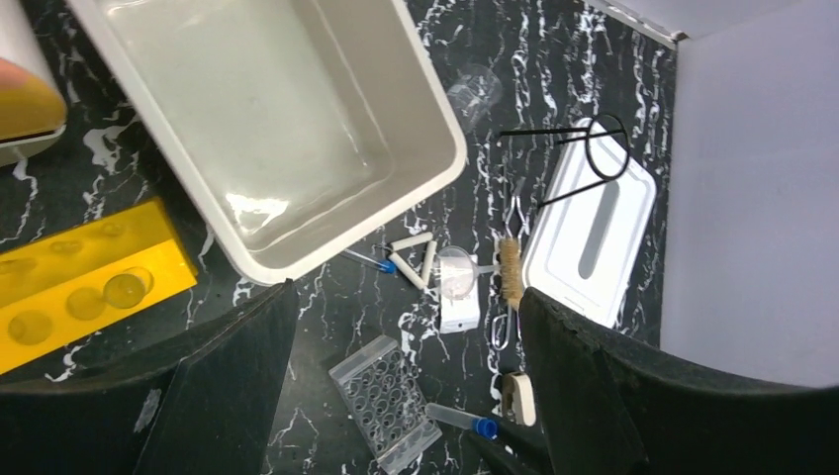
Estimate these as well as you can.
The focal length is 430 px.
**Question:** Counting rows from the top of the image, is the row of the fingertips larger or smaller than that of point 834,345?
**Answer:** smaller

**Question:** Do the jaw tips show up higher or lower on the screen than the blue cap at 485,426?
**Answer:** higher

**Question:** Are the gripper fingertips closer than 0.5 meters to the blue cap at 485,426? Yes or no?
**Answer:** yes

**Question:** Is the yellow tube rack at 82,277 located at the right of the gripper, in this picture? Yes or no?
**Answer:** no

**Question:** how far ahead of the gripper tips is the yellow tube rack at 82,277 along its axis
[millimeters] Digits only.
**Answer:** 82

